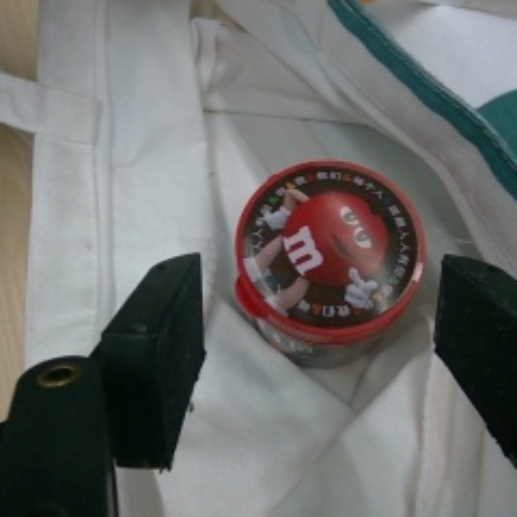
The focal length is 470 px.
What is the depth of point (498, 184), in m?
0.14
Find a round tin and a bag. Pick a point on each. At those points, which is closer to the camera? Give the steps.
Round tin: pixel (328, 231), depth ≈ 15.7 cm
Bag: pixel (190, 95), depth ≈ 24.4 cm
Compare the depths: 15.7 < 24.4
Closer to the camera: round tin
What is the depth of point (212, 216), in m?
0.23
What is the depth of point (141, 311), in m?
0.08
